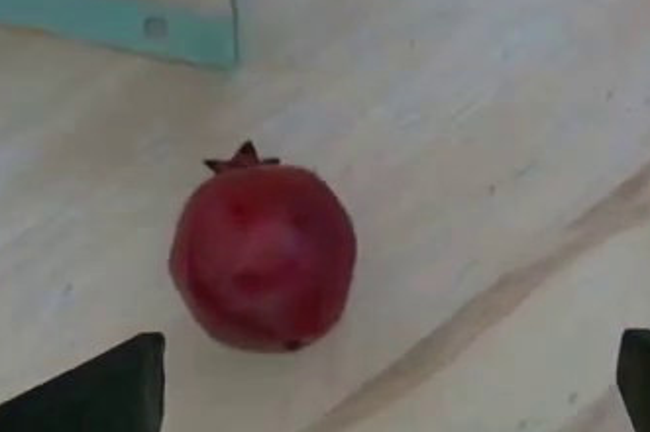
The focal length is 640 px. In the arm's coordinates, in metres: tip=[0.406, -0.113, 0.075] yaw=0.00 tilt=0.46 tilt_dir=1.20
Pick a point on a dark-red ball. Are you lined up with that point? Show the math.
Dark-red ball: at (264, 256)
Where the gripper would land: (335, 334)
Offset right in the picture ≈ -0.018 m
Offset up in the picture ≈ 0.019 m
Picture right, in the arm's axes = (cos(yaw), sin(yaw)) = (cos(0.00), sin(0.00)) = (1.000, 0.000)
Picture up, in the arm's axes = (-sin(yaw), cos(yaw)) = (0.000, 1.000)
Move = offset right * picture right + offset up * picture up = -0.018 * (1.000, 0.000) + 0.019 * (0.000, 1.000) = (-0.018, 0.019) m
Goal = tip + move = (0.406, -0.113) + (-0.018, 0.019) = (0.388, -0.094) m
Distance to move = sqrt((-0.018)^2 + 0.019^2) = 0.026 m
Lined up (within 0.02 m)? 0.026 >= 0.02, so no
